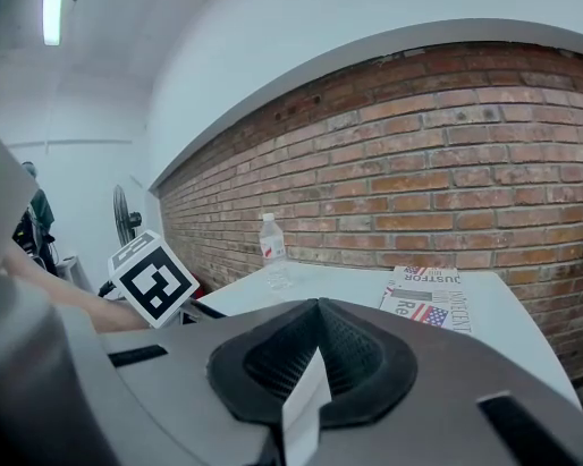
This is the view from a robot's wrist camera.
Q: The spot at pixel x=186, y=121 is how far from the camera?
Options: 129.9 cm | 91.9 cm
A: 91.9 cm
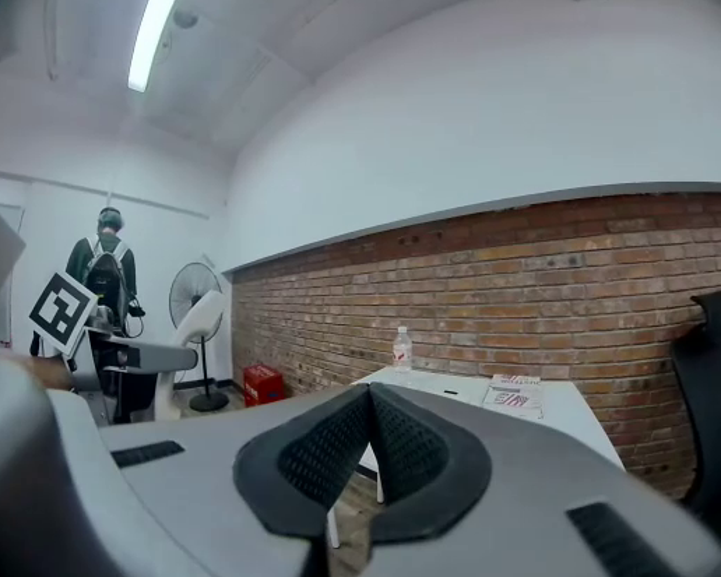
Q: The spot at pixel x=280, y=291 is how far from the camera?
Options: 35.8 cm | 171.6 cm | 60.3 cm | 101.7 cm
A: 171.6 cm
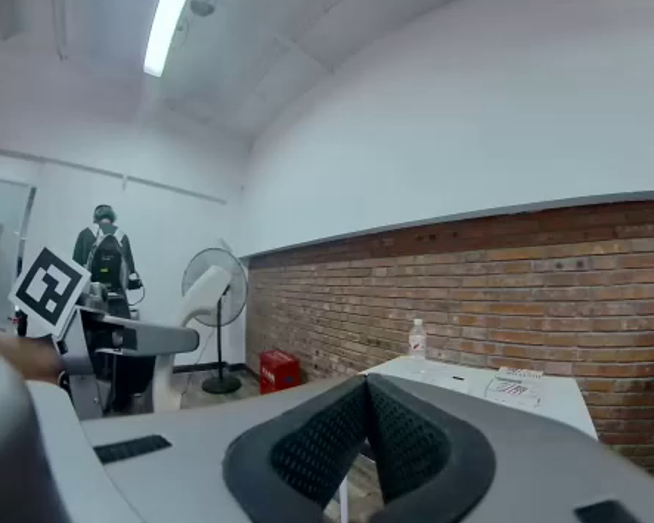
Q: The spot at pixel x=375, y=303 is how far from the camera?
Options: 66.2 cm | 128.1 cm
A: 128.1 cm
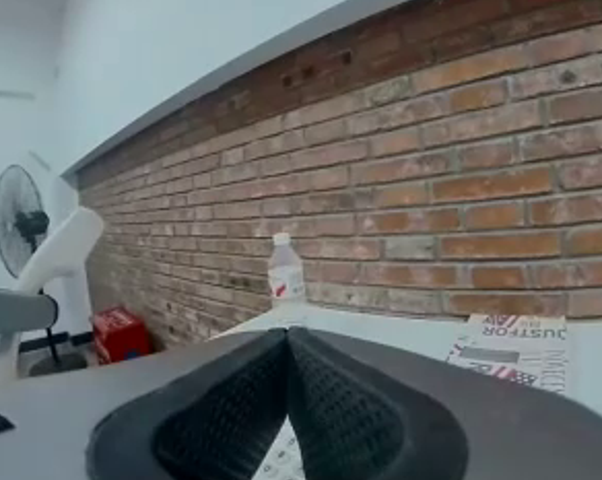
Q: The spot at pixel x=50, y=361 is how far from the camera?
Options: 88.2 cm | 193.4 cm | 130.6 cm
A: 193.4 cm
